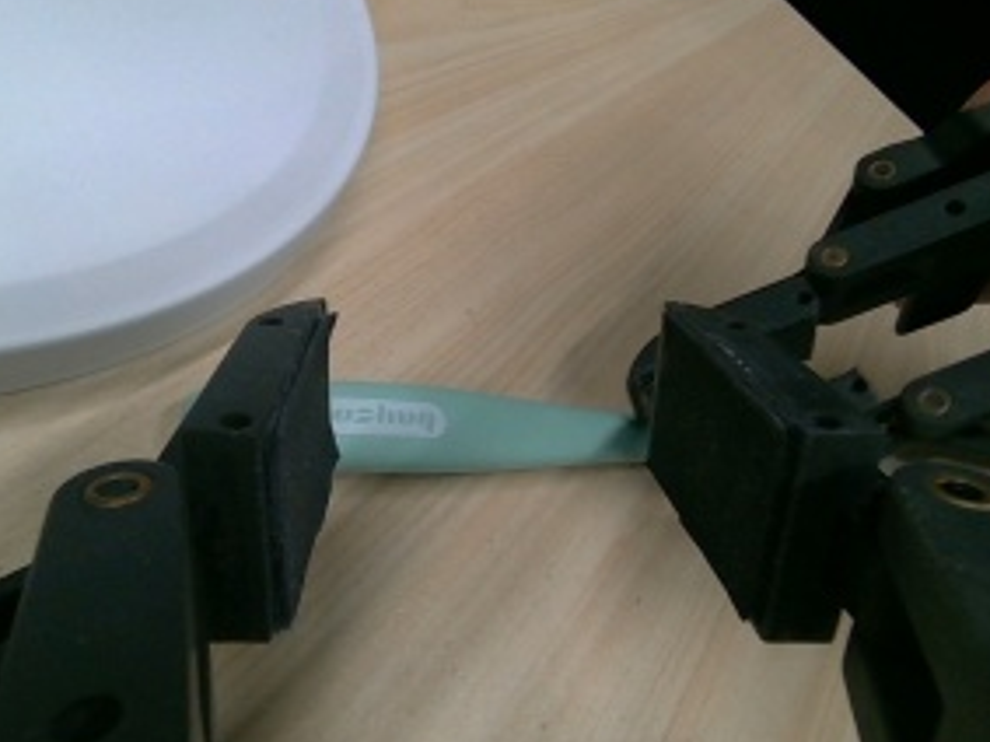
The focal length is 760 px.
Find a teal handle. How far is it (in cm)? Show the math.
Pixel: (411, 425)
Edges: (489, 393), (489, 470)
Span in the image = 470 - 393 = 77 px
True span: about 1.5 cm
Depth = focal length * true span / span in the image = 760 * 1.5 / 77 = 14.8 cm
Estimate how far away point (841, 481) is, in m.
0.078
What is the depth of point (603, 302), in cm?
19.9
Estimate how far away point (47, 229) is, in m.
0.124
